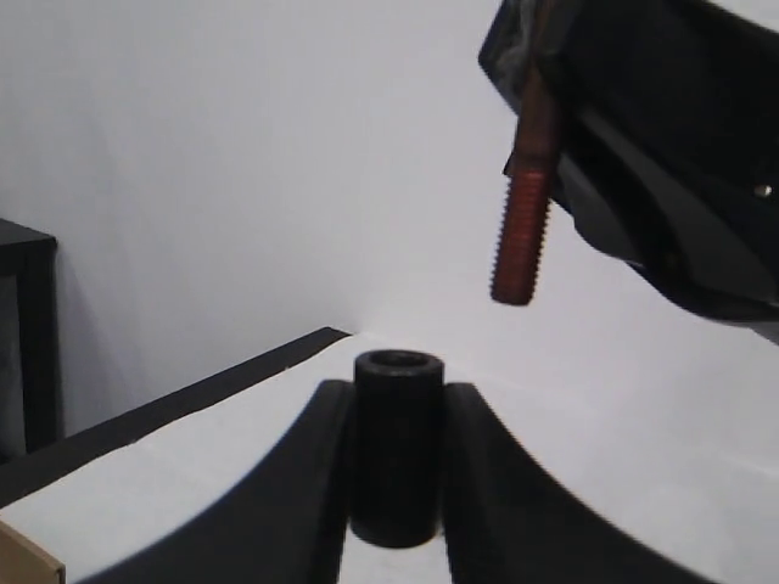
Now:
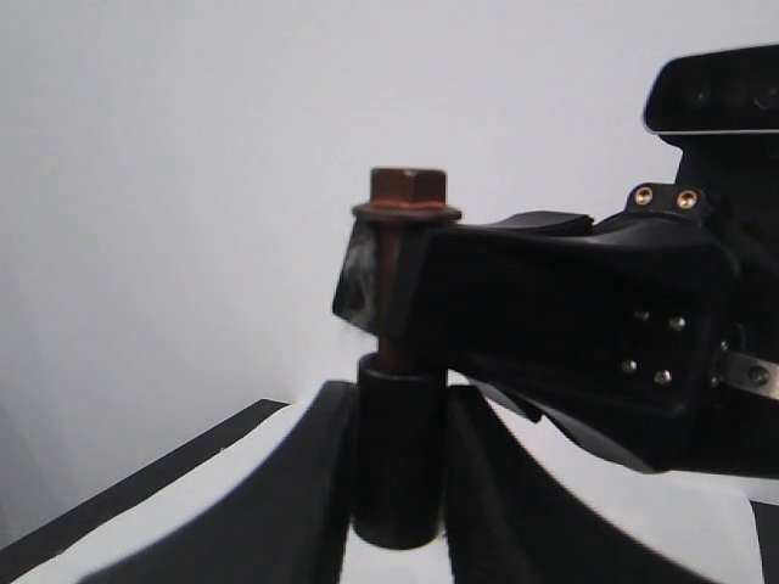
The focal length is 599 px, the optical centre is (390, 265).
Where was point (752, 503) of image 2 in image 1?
out of view
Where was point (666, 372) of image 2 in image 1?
moved
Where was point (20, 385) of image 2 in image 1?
[102, 283]
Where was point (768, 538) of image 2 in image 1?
out of view
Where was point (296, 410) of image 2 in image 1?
[357, 342]
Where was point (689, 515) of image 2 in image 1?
[753, 500]
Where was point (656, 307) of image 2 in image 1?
moved
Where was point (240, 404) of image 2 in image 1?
[305, 329]
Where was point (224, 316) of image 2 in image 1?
[299, 242]
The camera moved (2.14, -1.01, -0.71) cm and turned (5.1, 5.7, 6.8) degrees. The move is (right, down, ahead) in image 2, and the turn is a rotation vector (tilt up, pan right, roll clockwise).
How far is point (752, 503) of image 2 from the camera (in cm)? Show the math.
Same point in image 1: out of view, so can't triangulate
Depth ≈ 64.0 cm
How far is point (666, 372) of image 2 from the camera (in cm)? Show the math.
Same point in image 1: it moved, so can't triangulate
Depth ≈ 12.5 cm
